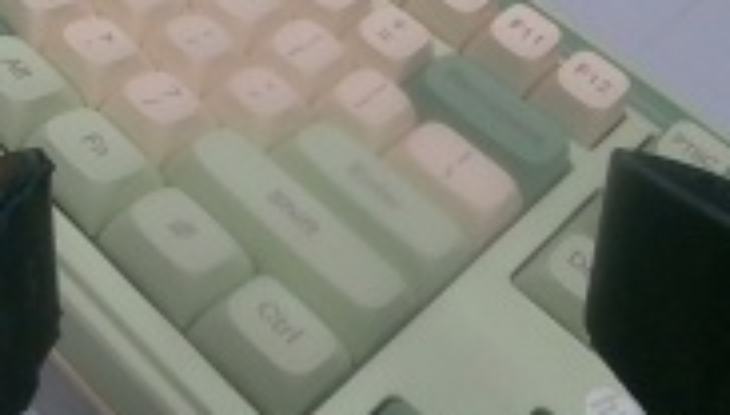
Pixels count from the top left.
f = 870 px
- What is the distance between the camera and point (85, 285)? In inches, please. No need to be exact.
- It's roughly 6 inches from the lens.
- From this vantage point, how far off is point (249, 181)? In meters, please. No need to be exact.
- Point (249, 181) sits about 0.16 meters away.
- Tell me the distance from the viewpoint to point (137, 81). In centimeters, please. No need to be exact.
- 16 centimeters or so.
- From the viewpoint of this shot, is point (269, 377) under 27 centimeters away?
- Yes.
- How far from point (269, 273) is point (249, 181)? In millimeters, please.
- 17 millimeters
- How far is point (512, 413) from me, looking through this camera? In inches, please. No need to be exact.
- Point (512, 413) sits about 6 inches away.
